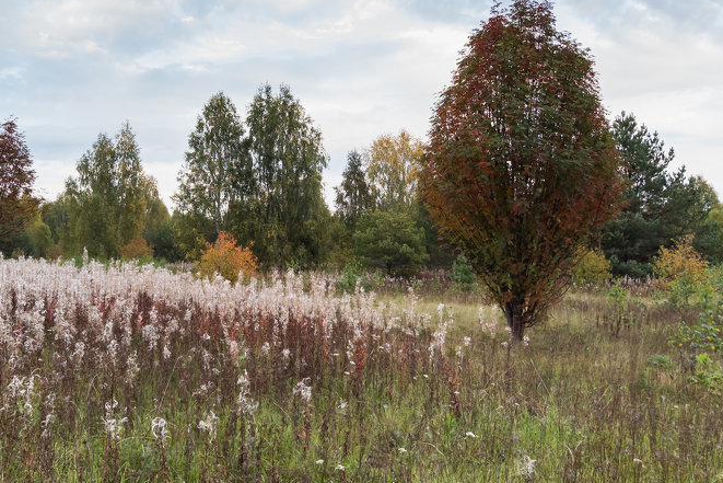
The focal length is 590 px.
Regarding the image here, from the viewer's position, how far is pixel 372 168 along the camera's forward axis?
4396 cm

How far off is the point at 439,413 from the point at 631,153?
92.0 feet

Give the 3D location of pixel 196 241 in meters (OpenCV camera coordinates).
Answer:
(-7.08, 0.01, 24.15)

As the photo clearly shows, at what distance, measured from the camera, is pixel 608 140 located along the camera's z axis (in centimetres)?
1110

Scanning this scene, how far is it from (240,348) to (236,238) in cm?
1657

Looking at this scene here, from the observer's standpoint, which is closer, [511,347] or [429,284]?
[511,347]

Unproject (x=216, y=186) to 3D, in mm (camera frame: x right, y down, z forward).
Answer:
(-6243, -2329, 24226)

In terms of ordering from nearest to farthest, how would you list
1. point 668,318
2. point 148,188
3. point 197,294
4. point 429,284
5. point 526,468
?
point 526,468, point 197,294, point 668,318, point 429,284, point 148,188

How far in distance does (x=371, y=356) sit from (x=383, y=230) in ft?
60.2

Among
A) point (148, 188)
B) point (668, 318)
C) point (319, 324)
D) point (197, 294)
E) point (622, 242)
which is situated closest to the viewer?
point (319, 324)

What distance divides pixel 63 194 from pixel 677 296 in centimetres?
3613

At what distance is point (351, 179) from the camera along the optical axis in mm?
35083

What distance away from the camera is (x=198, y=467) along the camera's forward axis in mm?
3957

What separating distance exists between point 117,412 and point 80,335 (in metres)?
2.62

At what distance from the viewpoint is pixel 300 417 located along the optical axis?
513 cm

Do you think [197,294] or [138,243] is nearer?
[197,294]

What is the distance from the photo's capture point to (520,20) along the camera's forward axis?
11099 mm

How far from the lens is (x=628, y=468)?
5033mm

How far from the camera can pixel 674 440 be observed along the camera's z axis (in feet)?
19.0

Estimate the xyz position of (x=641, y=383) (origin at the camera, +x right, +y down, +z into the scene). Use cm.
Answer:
(351, 182, 846)

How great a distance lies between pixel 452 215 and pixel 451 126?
5.25 feet

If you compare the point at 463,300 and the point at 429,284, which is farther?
the point at 429,284

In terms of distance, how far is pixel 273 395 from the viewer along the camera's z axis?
19.3ft
